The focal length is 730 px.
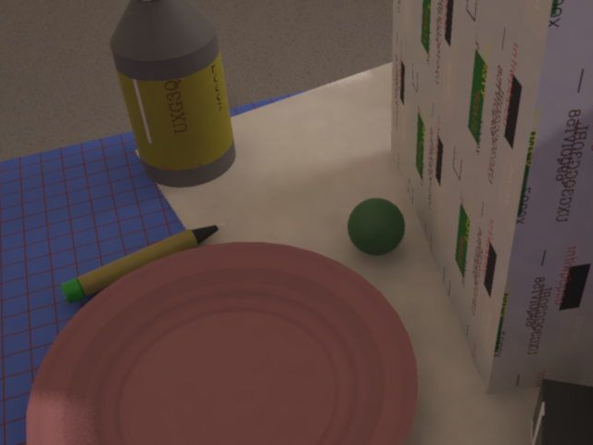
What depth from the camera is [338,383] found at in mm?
366

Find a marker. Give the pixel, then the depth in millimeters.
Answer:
(133, 262), 434 millimeters

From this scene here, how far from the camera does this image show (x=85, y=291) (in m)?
0.424

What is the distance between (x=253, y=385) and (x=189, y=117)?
186 millimetres

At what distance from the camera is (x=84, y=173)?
528mm

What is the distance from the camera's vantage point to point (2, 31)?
2426mm

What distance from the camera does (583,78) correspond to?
0.799ft

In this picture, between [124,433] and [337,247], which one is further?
[337,247]

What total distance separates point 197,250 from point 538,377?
0.653 ft

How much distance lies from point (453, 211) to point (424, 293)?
0.061 m

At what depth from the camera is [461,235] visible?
0.364 m

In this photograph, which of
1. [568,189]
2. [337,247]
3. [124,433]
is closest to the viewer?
[568,189]

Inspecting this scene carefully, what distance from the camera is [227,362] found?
0.382 m

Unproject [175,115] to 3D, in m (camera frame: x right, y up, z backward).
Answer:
(-0.077, 0.068, -0.465)

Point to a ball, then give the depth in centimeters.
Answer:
(376,226), 41.6 centimeters

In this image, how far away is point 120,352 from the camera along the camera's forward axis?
387mm

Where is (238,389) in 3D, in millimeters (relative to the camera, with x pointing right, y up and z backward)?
(-29, -85, -369)
